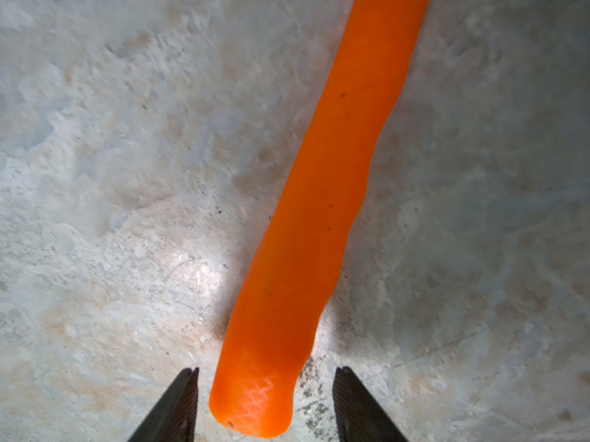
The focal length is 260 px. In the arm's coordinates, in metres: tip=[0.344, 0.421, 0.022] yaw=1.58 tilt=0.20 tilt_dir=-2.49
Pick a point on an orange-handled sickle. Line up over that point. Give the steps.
Orange-handled sickle: pixel (367, 67)
Where the gripper would land: (262, 382)
Gap right in the picture: about 0.025 m
Gap up in the picture: about 0.094 m
Picture right, in the arm's axes = (cos(yaw), sin(yaw)) = (cos(1.58), sin(1.58)) = (-0.009, 1.000)
Picture up, in the arm's axes = (-sin(yaw), cos(yaw)) = (-1.000, -0.009)
Move = gap right * picture right + gap up * picture up = 0.025 * (-0.009, 1.000) + 0.094 * (-1.000, -0.009) = (-0.094, 0.024) m
New position = tip + move = (0.344, 0.421) + (-0.094, 0.024) = (0.250, 0.445) m
Length of the move = sqrt((-0.094)^2 + 0.024^2) = 0.097 m
Lined up to begin with (within 0.02 m)? 0.097 >= 0.02, so no
